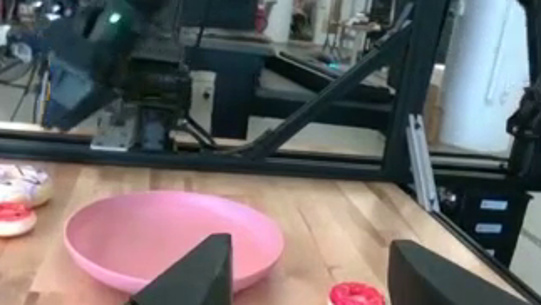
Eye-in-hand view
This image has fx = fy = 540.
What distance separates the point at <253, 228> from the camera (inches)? Its depth is about 20.6 inches.
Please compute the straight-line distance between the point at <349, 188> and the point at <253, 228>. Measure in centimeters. About 23.6 centimeters, straight-line.
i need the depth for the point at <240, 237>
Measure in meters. 0.525 meters.
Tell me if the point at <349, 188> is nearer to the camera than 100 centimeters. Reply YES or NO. YES.
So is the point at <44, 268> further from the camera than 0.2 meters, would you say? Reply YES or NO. YES.
